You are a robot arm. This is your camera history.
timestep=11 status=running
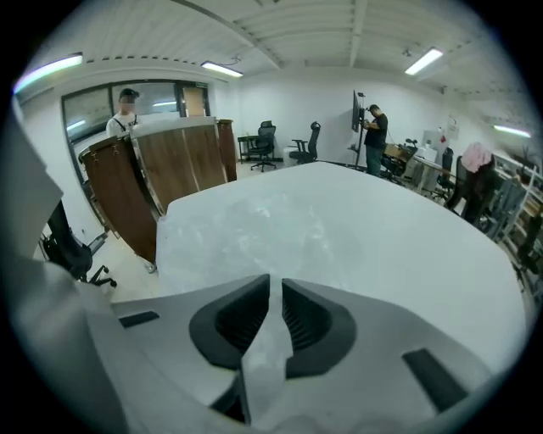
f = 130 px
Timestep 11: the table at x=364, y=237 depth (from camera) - 6.2 inches.
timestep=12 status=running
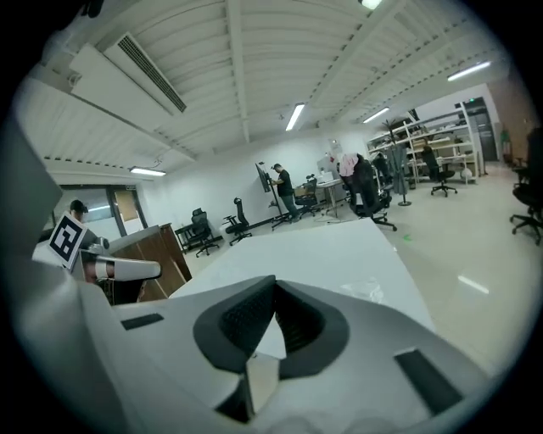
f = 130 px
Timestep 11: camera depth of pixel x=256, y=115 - 124.2 inches.
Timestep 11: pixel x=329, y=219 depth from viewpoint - 7.7 inches.
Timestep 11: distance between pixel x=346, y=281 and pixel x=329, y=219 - 4.1 inches.
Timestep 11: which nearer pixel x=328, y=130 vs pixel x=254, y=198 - Pixel x=254, y=198.
